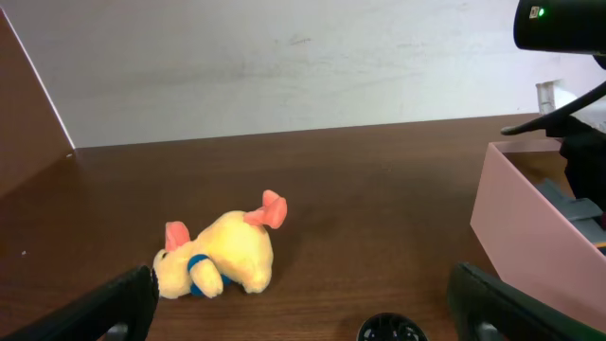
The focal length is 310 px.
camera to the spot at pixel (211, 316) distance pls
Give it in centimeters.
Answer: Approx. 27.7cm.
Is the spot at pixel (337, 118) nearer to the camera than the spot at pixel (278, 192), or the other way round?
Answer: The spot at pixel (278, 192).
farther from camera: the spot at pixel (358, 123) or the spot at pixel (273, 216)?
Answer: The spot at pixel (358, 123).
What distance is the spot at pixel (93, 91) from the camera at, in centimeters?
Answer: Approx. 60.1cm.
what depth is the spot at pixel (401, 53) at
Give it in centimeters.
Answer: Approx. 54.4cm.
